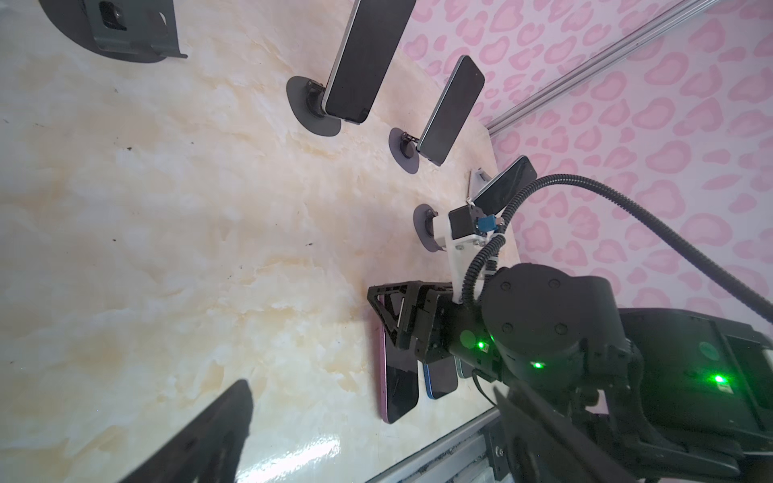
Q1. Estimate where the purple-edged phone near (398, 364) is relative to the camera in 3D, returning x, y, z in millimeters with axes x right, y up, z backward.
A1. (29, -148, -345)

